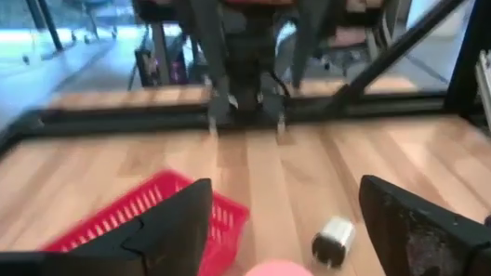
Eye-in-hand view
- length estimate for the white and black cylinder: 0.045 m
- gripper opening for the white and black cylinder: 0.030 m
